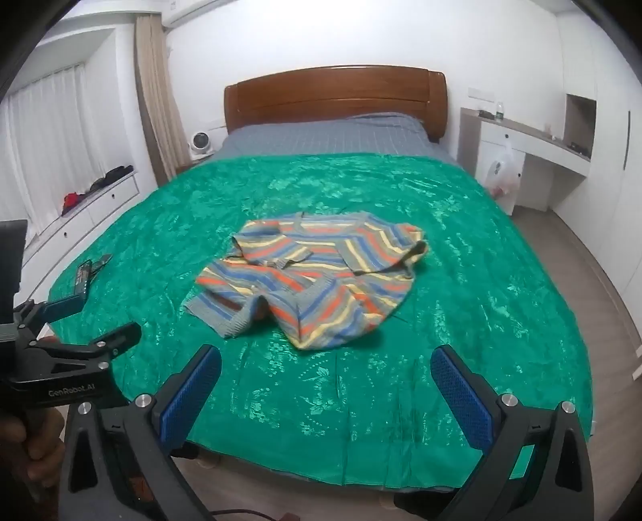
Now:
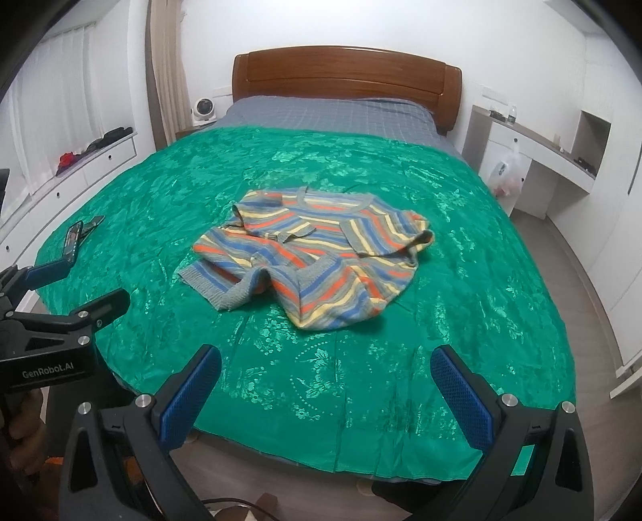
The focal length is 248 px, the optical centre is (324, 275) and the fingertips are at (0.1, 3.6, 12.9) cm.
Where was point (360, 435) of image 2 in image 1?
[366, 447]
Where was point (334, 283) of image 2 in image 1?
[331, 303]
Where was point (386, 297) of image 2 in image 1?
[383, 311]
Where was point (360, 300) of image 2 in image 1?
[355, 317]
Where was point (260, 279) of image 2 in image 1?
[259, 306]
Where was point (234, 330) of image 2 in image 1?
[239, 355]
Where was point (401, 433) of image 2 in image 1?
[407, 442]
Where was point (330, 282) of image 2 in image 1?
[327, 302]
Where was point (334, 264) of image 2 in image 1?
[330, 285]
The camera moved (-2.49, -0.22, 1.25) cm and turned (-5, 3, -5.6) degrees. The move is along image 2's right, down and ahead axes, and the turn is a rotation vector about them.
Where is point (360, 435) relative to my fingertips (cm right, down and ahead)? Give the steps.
Same point in image 1: (366, 447)
Lens distortion: too large to triangulate
Depth by eye ≈ 24.3 cm
Right of the camera ≈ 4.2 cm
Down from the camera ≈ 18.7 cm
From the fingertips = (right, down, depth) - fingertips = (4.2, 18.7, 24.3) - (0.1, 3.6, 12.9) = (4.1, 15.1, 11.4) cm
Would closing now pinch that exact spot? no
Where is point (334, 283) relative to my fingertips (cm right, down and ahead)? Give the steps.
Same point in image 1: (331, 303)
Lens distortion: small
Corrected for the turn = (331, 303) rotated by (5, -3, 5.6) degrees = (316, 281)
Disparity in x = 316 - 334 = -18 px
Pixels from centre = 316 - 324 = -8 px
Depth = (focal length · move right - pixels from centre · move ahead) / disparity = (248 · (-2.49) - (-8) · 1.25) / (-18) = (-617.52 - (-10)) / (-18) = -607.52 / (-18) = 33.8 cm
Right of the camera = (x - centre x) · depth / focal length = (334 - 324) · 33.8 / 248 = 1.4 cm
Down from the camera = (y - centre y) · depth / focal length = (283 - 275) · 33.8 / 248 = 1.1 cm
From the fingertips = (right, down, depth) - fingertips = (1.4, 1.1, 33.8) - (0.1, 3.6, 12.9) = (1.3, -2.5, 20.9) cm
Would closing now pinch that exact spot? no
